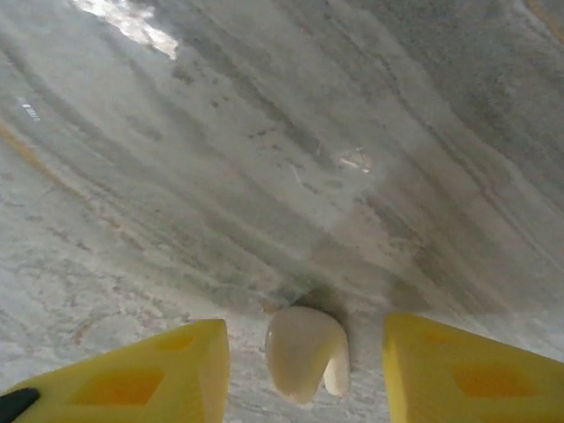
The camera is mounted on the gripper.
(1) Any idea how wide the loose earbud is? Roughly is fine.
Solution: Around 2 cm
